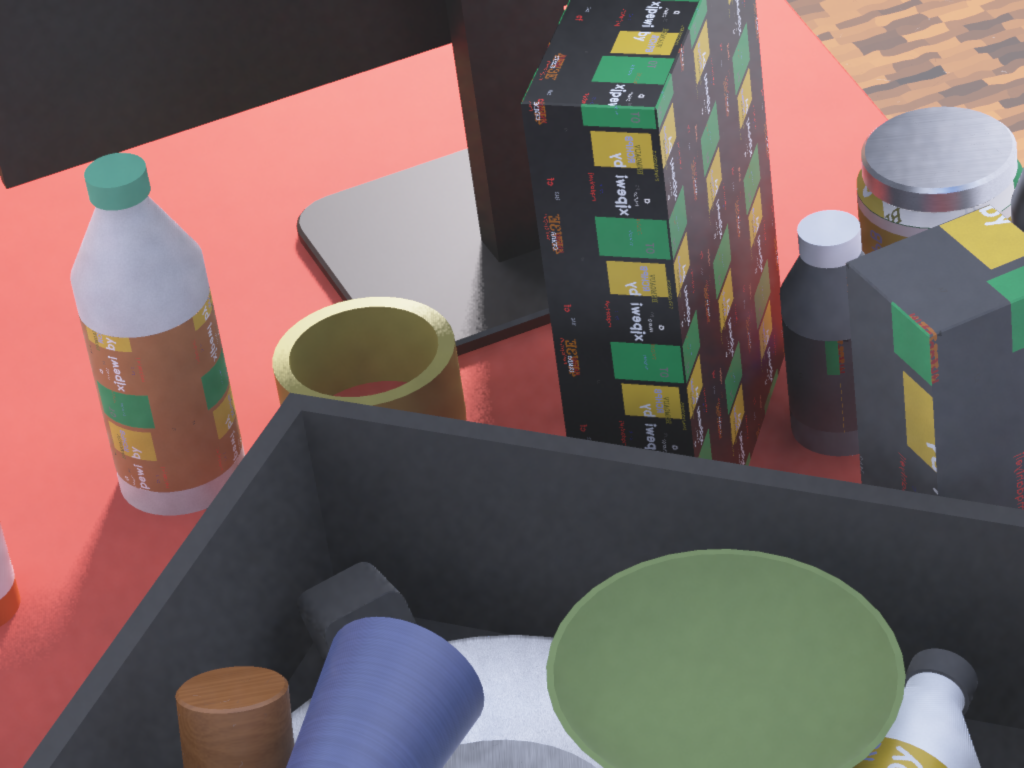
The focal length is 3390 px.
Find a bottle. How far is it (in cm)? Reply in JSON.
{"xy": [153, 346], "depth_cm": 163.4}
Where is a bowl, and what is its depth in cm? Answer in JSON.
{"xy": [725, 666], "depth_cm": 142.4}
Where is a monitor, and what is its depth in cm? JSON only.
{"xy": [279, 49], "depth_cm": 172.8}
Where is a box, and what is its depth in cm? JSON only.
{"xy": [658, 224], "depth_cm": 148.1}
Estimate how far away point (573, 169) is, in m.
1.48
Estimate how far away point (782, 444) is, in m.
1.69
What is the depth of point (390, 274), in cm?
182.5
